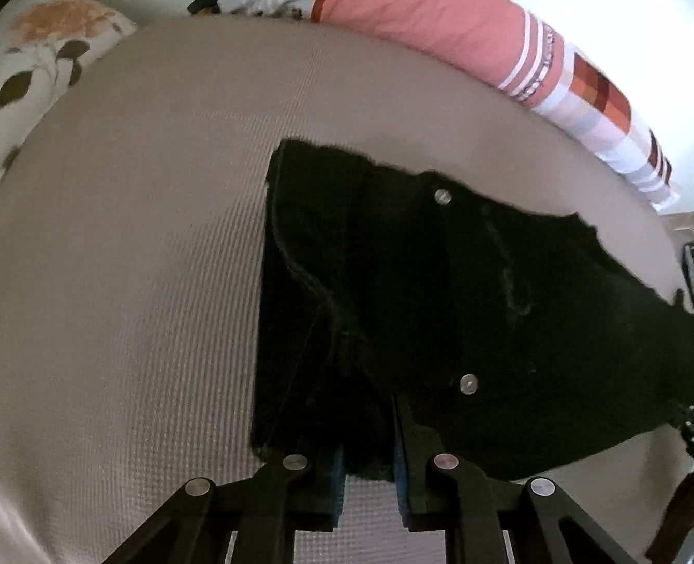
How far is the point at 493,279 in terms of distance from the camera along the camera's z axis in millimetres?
152

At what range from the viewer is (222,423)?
0.399 feet

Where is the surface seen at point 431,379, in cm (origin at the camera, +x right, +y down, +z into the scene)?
(3.6, 4.2, 13.0)

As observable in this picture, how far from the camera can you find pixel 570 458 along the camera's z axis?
13.9cm

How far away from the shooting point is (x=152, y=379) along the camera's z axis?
0.119 meters

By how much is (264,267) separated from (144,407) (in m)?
0.088

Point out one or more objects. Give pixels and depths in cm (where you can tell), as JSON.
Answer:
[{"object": "bright white wall", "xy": [650, 29]}, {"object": "beige-sheeted bed", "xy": [132, 277], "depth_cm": 13.3}]

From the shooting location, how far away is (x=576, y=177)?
1.176 feet

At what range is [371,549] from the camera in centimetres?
11.2

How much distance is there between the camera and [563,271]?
0.183 meters

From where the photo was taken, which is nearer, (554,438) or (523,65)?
(554,438)

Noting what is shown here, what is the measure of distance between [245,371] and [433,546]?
132 mm

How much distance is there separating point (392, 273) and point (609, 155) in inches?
24.64

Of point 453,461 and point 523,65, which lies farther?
point 523,65

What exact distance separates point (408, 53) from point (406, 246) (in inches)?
13.21

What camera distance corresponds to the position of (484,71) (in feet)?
1.235

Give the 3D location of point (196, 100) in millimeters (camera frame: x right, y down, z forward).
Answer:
(-112, -137, 190)

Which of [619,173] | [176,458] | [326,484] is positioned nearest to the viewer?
[326,484]
